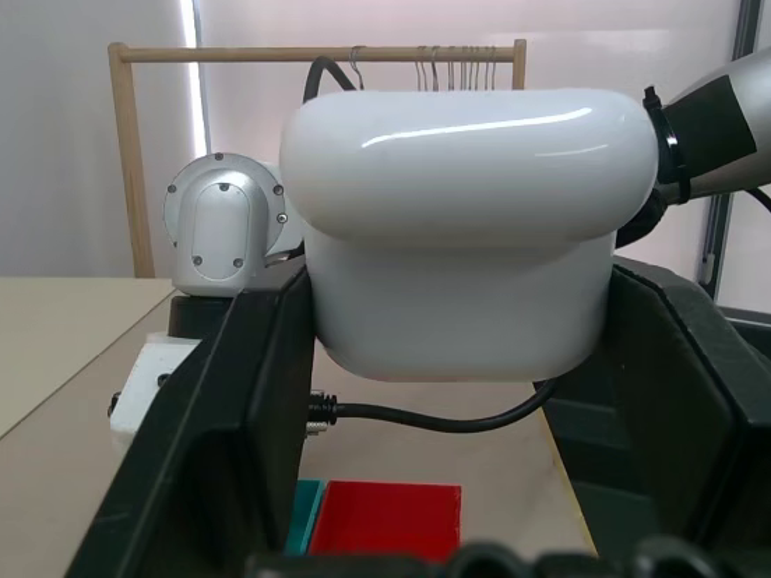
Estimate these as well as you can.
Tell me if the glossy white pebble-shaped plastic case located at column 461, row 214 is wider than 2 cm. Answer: Yes
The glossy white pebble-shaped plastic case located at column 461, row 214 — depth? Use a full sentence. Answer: The camera is 7.4 cm from the glossy white pebble-shaped plastic case located at column 461, row 214.
